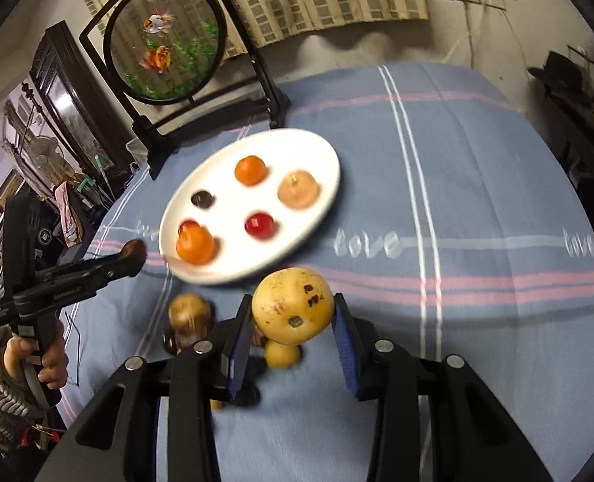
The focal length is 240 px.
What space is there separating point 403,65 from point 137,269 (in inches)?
24.39

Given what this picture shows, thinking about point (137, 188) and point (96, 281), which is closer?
point (96, 281)

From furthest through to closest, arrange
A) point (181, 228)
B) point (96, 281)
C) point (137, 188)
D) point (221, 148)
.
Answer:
point (137, 188), point (221, 148), point (181, 228), point (96, 281)

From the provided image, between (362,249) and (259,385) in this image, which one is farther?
(362,249)

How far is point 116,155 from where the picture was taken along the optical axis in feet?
4.015

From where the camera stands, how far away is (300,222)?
0.262 metres

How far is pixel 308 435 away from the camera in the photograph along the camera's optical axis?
143 mm

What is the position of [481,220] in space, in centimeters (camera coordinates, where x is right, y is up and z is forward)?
(17.5, 1.9, 18.2)

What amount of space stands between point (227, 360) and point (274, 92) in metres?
0.465

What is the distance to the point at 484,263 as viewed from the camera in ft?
0.533

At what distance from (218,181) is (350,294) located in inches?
10.91

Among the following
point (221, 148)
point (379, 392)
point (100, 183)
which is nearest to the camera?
point (379, 392)

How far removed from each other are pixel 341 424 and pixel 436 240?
175mm

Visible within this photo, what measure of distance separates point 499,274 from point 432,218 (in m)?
0.085

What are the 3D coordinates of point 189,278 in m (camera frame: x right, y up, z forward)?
(-0.112, -0.040, 0.234)

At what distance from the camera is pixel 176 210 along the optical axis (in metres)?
0.338

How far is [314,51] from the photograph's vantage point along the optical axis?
0.800 meters

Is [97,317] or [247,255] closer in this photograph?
[247,255]

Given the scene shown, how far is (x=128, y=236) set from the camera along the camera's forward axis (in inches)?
15.55

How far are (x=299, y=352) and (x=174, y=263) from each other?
0.178 m

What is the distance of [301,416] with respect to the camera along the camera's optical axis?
0.508ft

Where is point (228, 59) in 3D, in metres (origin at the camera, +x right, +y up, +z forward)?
(-0.281, 0.745, 0.768)

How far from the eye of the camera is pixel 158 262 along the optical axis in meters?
0.322
